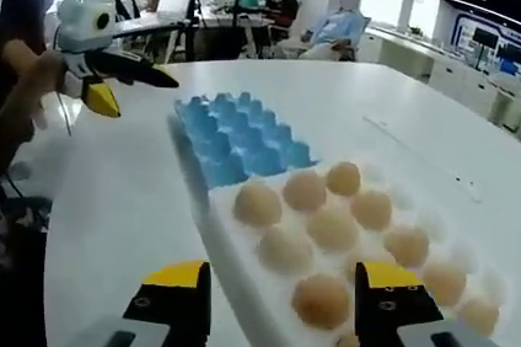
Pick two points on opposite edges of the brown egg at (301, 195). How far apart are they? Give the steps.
True size ~ 4.0 cm
Opposite edges: (291, 206), (319, 178)
Apparent size = sqrt((319 - 291)**2 + (206 - 178)**2) = 40 px
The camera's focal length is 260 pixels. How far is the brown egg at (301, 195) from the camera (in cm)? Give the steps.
Distance from the camera = focal length * true size / apparent size = 260 * 4.0 / 40 = 26.0 cm
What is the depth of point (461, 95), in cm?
215.2
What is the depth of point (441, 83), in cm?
233.7
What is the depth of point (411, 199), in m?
0.275
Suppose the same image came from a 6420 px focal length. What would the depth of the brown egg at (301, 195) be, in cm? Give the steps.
Distance from the camera = focal length * true size / apparent size = 6420 * 4.0 / 40 = 642.0 cm
